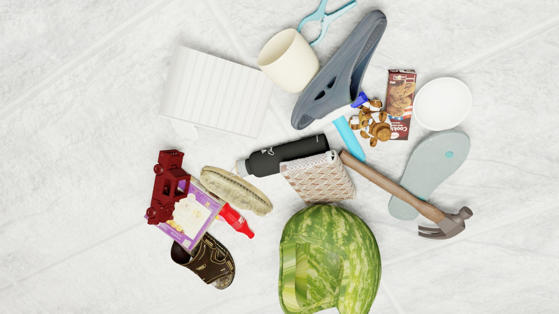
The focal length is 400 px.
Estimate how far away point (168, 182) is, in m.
0.866
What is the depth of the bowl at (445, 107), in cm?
80.1
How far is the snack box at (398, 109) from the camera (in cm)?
81.9
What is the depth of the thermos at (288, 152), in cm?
89.2
